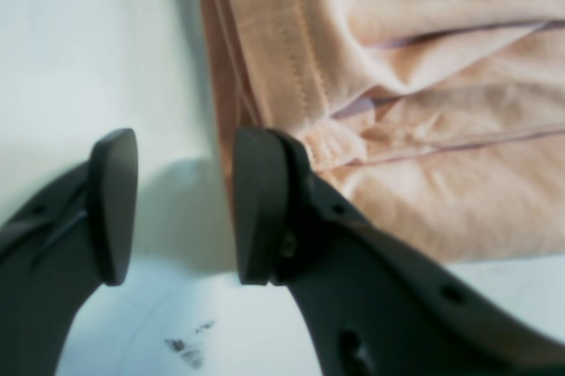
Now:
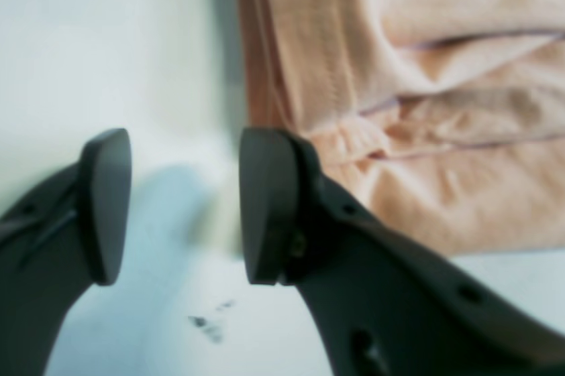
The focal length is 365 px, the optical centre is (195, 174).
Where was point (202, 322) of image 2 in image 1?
[181, 346]
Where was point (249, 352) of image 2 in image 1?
[235, 374]
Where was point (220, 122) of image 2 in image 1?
[198, 130]
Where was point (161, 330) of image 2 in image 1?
[140, 353]
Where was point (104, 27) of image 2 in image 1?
[74, 34]
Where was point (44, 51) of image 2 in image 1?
[11, 59]
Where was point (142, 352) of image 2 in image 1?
out of view
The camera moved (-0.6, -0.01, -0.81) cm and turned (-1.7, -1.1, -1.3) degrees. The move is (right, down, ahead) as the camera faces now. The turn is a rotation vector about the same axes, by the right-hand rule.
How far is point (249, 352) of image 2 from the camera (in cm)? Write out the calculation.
In image 1: (235, 374)
Lens distortion: small
With the camera's turn undone = (235, 374) rotated by (1.7, 1.1, 1.3) degrees = (237, 361)
Disparity in x = 237 - 249 = -12 px
Pixels from centre = 237 - 195 = 42 px
Depth = (focal length * move right - pixels from centre * move ahead) / disparity = (365 * (-0.6) - 42 * (-0.81)) / (-12) = (-219 - (-34.02)) / (-12) = -184.98 / (-12) = 15.4 cm
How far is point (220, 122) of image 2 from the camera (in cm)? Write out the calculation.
In image 1: (198, 130)
Lens distortion: small
With the camera's turn undone = (198, 130) rotated by (1.7, 1.1, 1.3) degrees = (206, 119)
Disparity in x = 206 - 220 = -14 px
Pixels from centre = 206 - 195 = 11 px
Depth = (focal length * move right - pixels from centre * move ahead) / disparity = (365 * (-0.6) - 11 * (-0.81)) / (-14) = (-219 - (-8.91)) / (-14) = -210.09 / (-14) = 15.0 cm
